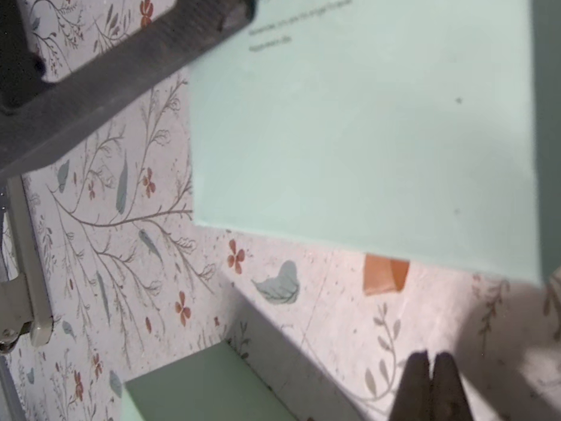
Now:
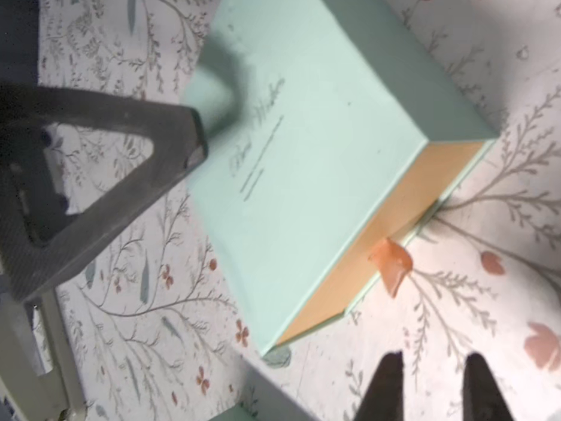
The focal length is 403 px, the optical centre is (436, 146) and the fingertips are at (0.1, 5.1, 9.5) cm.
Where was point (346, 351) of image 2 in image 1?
[378, 292]
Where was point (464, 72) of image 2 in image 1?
out of view
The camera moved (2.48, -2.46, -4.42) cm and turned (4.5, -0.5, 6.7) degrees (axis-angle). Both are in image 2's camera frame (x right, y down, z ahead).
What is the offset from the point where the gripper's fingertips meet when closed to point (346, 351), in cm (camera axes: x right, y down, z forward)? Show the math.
Same point in image 1: (378, 292)
Lens distortion: small
Corrected for the turn = (378, 292) rotated by (-4.5, 0.5, -6.7) degrees = (400, 335)
Disparity in x = 400 - 346 = 54 px
Pixels from centre = 400 - 436 = -36 px
Depth = (focal length * move right - pixels from centre * move ahead) / disparity = (403 * 2.48 - (-36) * (-4.42)) / 54 = (999.44 - 159.12) / 54 = 840.32 / 54 = 15.6 cm
Right of the camera: about -3.5 cm
Down from the camera: about 7.4 cm
Offset = (right, down, depth) - fingertips = (-3.5, 7.4, 15.6) - (0.1, 5.1, 9.5) = (-3.6, 2.3, 6.1) cm
Would the fingertips close on that exact spot? no
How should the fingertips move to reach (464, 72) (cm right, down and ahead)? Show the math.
Same point in image 1: out of view, so can't triangulate
Depth by eye: about 12.3 cm
Right of the camera: about 0.9 cm
Down from the camera: about -2.1 cm
Offset = (right, down, depth) - fingertips = (0.9, -2.1, 12.3) - (0.1, 5.1, 9.5) = (0.8, -7.2, 2.8) cm
Would the fingertips close on that exact spot? no
